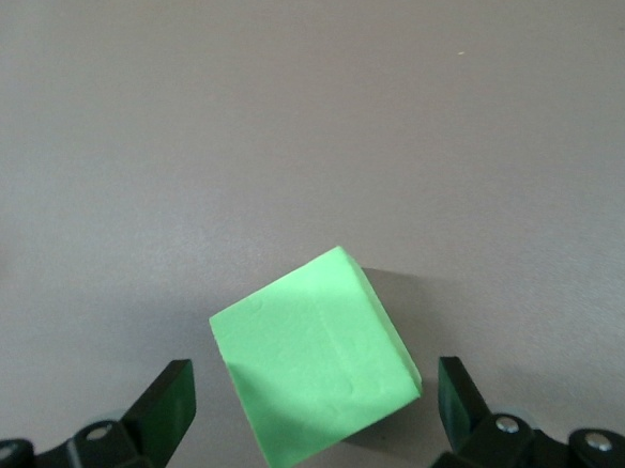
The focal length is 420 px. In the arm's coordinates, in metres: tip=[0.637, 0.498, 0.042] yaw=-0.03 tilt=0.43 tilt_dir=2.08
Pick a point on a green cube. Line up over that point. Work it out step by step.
Green cube: pixel (313, 374)
Going straight down, the gripper lands at: (317, 363)
Gap right in the picture ≈ 0.003 m
Gap up in the picture ≈ -0.002 m
Picture right, in the arm's axes = (cos(yaw), sin(yaw)) = (cos(-0.03), sin(-0.03)) = (1.000, -0.030)
Picture up, in the arm's axes = (-sin(yaw), cos(yaw)) = (0.030, 1.000)
Move = gap right × picture right + gap up × picture up = 0.003 × (1.000, -0.030) + (-0.002) × (0.030, 1.000) = (0.003, -0.002) m
New position = tip + move = (0.637, 0.498) + (0.003, -0.002) = (0.640, 0.496) m
Distance to move = √(0.003² + (-0.002)²) = 0.004 m
Lined up before the move (within 0.02 m)? 0.004 < 0.02, so yes
